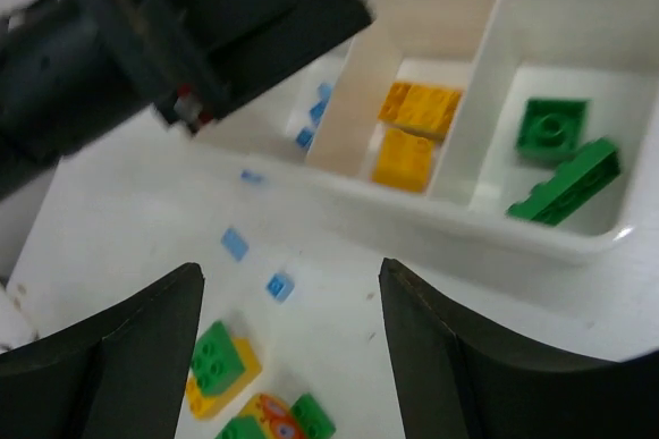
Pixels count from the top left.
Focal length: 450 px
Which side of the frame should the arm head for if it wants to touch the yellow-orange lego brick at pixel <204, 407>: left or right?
Left.
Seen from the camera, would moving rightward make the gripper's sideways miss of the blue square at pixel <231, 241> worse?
Yes.
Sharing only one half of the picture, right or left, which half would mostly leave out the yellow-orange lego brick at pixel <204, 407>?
Right.
